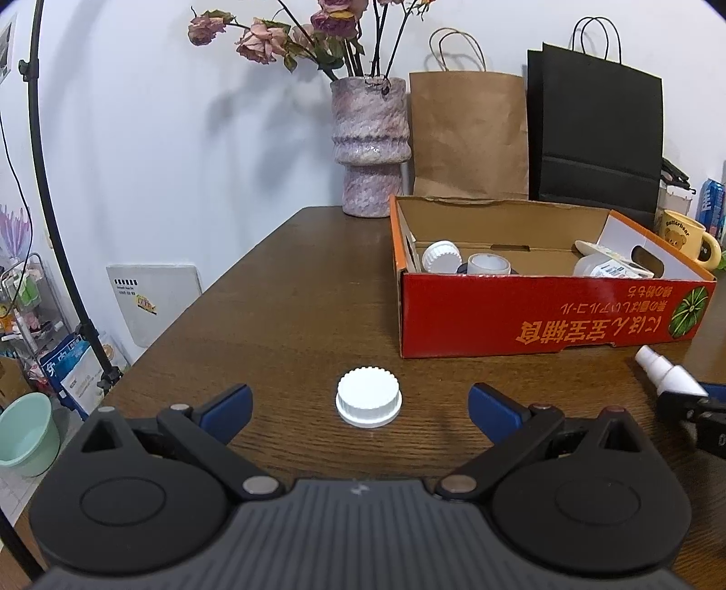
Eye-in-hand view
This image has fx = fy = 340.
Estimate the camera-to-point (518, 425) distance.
0.095 meters or so.
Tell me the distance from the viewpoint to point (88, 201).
0.804 meters or so.
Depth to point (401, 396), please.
0.210 meters.
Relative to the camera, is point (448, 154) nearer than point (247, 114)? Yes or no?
Yes.
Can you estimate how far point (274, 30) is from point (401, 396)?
Around 0.498 meters.
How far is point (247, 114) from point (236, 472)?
My estimate is 0.743 meters.
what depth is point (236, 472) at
0.063 meters or so.
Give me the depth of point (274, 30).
Estimated at 0.357 meters.
